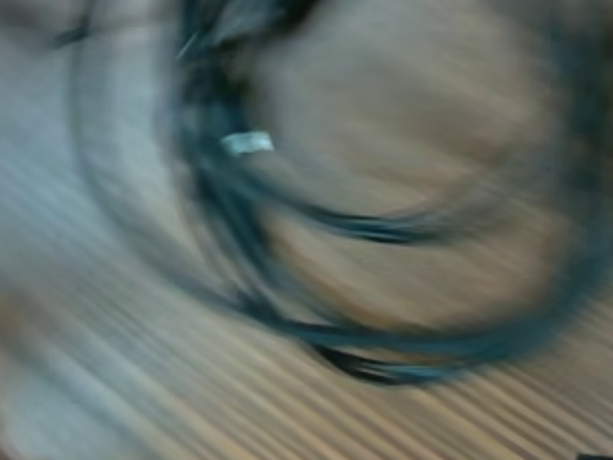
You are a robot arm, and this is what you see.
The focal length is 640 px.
Need depth of the point at <77, 357> from the camera. 27.9 centimetres
So which is further, the point at <118, 2> or the point at <459, 179>? the point at <118, 2>
I need to know if the point at <482, 345> is closer than 9 centimetres to the camera. no
